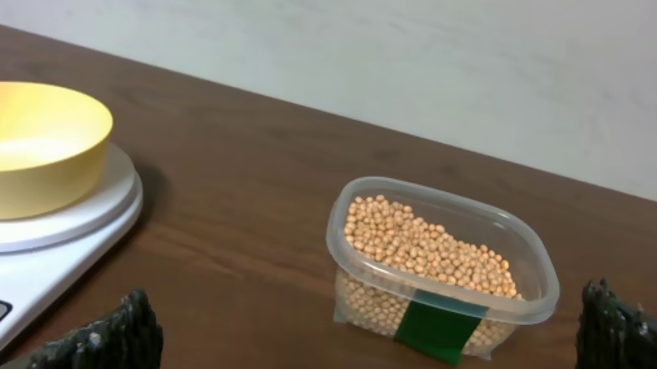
Which side of the fingers is the white scale at (20,259) on, and how far over? Measure in metres. Digits only. Count right as positive.
-0.212
What is the lateral distance, with direction, from the gripper tips to the pale-yellow bowl at (29,127)? Measure in metres. Digits only. Use signs: + is right.
-0.247
